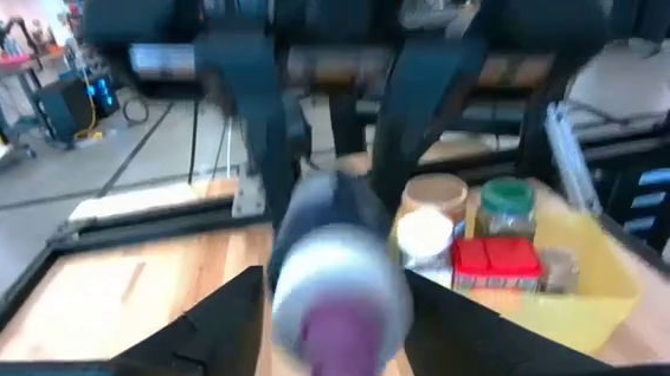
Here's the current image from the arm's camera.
Sideways and up-down adjustment to point the claw at the yellow basket at pixel (577, 318)?
(A) right by 21.1 cm, then up by 12.1 cm (B) left by 21.1 cm, then up by 12.1 cm (C) left by 21.1 cm, then down by 12.1 cm (D) right by 21.1 cm, then down by 12.1 cm
=> D
What forward advance puts the fingertips level with the yellow basket at pixel (577, 318)?
(A) 26.7 cm (B) 5.4 cm (C) 9.2 cm (D) 15.6 cm
=> D
